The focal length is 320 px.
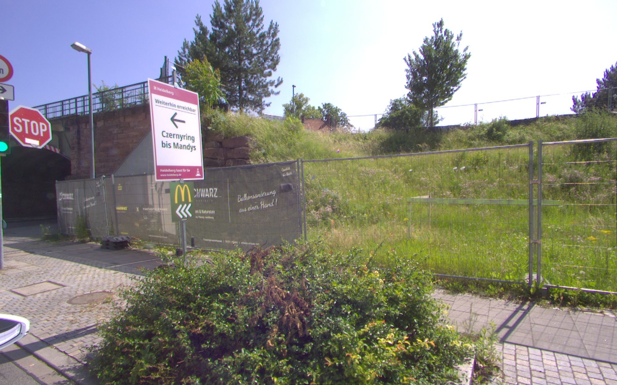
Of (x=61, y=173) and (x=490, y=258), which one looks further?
(x=61, y=173)

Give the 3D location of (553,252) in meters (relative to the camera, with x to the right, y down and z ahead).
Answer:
(4.23, 0.91, 5.47)

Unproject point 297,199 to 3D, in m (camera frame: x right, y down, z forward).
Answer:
(-0.22, 0.03, 5.83)

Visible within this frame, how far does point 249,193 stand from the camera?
6.29 metres

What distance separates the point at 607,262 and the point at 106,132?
64.1 ft

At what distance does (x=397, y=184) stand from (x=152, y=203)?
8874 millimetres

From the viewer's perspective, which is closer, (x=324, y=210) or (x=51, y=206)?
(x=324, y=210)

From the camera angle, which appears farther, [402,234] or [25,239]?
[25,239]

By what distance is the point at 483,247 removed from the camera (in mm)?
5827

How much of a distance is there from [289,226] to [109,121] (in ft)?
49.3

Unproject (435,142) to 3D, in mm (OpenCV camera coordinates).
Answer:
(8521, -3599, 21189)

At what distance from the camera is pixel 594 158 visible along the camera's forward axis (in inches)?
460

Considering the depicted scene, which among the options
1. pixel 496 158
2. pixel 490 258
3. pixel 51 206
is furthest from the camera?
pixel 51 206

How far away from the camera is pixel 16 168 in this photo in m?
28.2

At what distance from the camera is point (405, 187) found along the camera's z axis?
12873mm

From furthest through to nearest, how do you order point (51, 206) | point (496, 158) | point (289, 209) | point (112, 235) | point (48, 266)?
point (51, 206) > point (496, 158) > point (112, 235) > point (48, 266) > point (289, 209)

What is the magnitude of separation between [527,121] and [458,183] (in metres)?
11.8

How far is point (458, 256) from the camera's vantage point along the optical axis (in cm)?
527

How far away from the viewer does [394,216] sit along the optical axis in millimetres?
9330

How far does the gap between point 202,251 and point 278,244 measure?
2590mm

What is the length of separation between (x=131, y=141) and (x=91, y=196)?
6.58m

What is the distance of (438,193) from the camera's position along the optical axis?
11780 mm

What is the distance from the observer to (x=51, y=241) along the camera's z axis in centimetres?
1037
